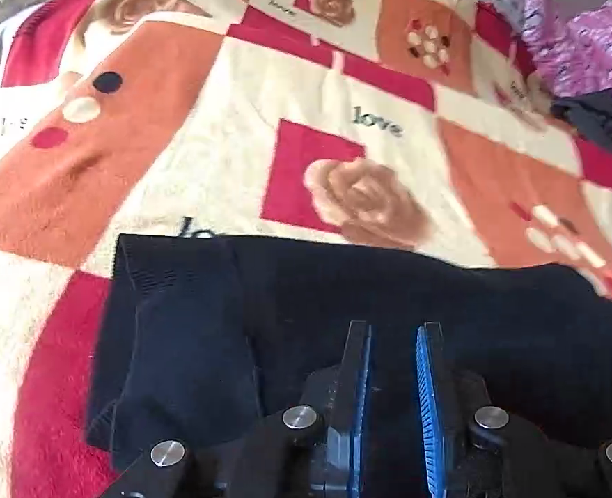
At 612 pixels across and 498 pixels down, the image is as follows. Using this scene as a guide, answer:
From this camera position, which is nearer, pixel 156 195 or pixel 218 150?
pixel 156 195

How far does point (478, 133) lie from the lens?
0.476 m

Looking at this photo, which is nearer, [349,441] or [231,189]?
[349,441]

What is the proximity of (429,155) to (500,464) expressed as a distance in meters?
0.393

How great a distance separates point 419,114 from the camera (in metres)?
0.456

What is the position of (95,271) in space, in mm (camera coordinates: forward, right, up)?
(196, -106, -12)

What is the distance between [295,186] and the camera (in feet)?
1.027

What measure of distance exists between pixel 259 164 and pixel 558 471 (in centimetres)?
29.7

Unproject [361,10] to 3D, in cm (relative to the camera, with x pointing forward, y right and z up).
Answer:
(80.9, 9.8, 50.6)

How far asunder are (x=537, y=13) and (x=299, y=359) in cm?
127.3

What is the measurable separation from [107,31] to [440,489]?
0.621 meters

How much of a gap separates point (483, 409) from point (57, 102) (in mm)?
372

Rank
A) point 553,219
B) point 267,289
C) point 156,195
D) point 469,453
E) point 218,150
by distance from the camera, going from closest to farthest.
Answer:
point 469,453 < point 267,289 < point 156,195 < point 218,150 < point 553,219

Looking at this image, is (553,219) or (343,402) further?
(553,219)

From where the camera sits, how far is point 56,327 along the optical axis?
164 mm

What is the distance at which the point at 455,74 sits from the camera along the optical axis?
0.831 m

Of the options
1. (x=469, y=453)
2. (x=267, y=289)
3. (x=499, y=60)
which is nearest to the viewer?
(x=469, y=453)

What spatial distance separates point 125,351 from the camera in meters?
0.161

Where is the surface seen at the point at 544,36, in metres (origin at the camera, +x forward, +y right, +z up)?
(1.021, 0.687, 0.644)

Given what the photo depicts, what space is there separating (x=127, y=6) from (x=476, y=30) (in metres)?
0.824

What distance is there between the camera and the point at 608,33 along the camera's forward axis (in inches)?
44.32

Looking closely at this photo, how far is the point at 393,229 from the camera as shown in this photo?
30.5 centimetres

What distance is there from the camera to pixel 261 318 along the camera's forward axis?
174 millimetres
